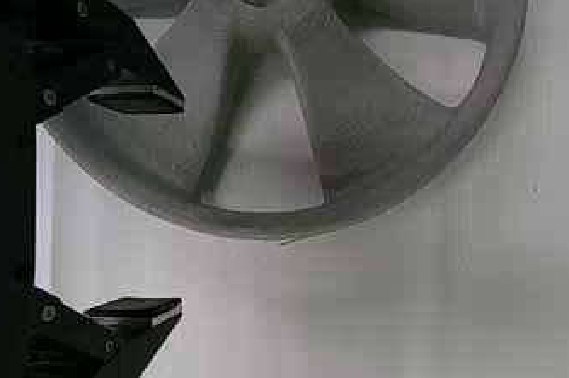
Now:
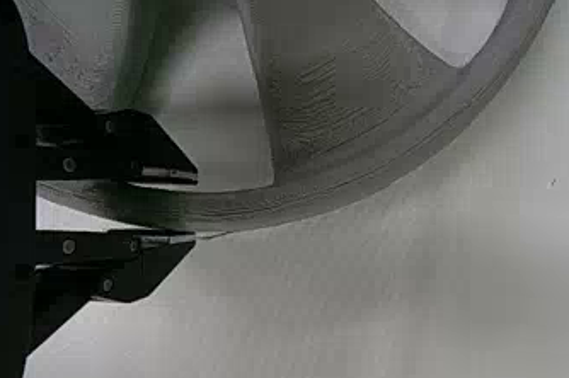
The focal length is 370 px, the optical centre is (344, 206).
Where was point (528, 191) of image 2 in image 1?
[516, 196]
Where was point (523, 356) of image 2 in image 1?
[529, 324]
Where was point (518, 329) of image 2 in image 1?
[522, 303]
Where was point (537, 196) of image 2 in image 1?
[523, 199]
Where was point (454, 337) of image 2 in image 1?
[473, 315]
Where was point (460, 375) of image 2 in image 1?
[481, 343]
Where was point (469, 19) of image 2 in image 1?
[455, 73]
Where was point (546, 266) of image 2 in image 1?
[537, 252]
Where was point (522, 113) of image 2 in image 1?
[504, 138]
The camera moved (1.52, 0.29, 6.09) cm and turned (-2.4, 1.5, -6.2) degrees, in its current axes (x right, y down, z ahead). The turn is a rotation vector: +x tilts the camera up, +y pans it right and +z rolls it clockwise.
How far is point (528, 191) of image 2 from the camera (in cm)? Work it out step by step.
Match in image 1: (516, 196)
Lens distortion: small
Without the rotation = (516, 196) rotated by (2.4, -1.5, 6.2) degrees = (505, 199)
Shift in x = 505 - 528 = -23 px
Pixels from centre = 505 - 344 = 161 px
Depth = (focal length * move right - pixels from centre * move ahead) / shift = (370 * 1.52 - 161 * 6.09) / (-23) = (562.4 - 980.49) / (-23) = -418.09 / (-23) = 18.2 cm
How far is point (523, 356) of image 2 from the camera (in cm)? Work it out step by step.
Match in image 1: (529, 324)
Lens distortion: small
Without the rotation = (529, 324) rotated by (2.4, -1.5, 6.2) degrees = (502, 324)
Shift in y = 324 - 356 = -32 px
Pixels from centre = 324 - 206 = 118 px
Depth = (focal length * move down - pixels from centre * move ahead) / shift = (370 * 0.29 - 118 * 6.09) / (-32) = (107.3 - 718.62) / (-32) = -611.32 / (-32) = 19.1 cm
